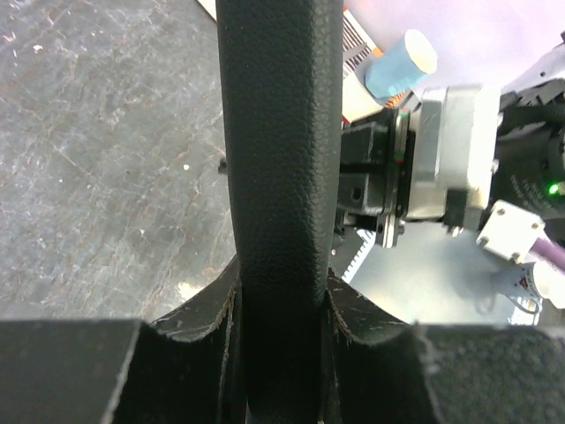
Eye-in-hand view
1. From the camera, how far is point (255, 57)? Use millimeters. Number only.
78
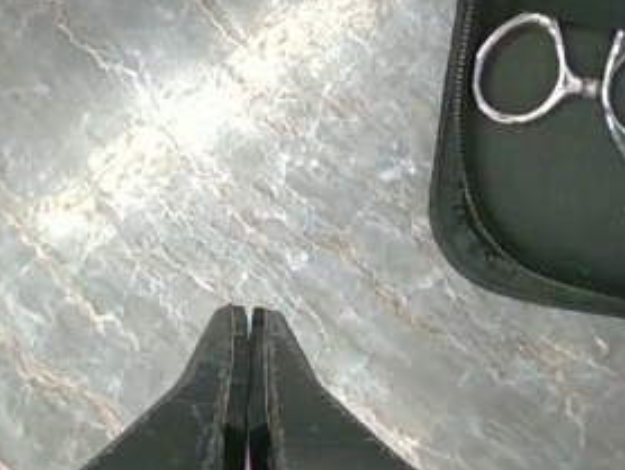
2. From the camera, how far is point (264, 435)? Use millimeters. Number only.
94
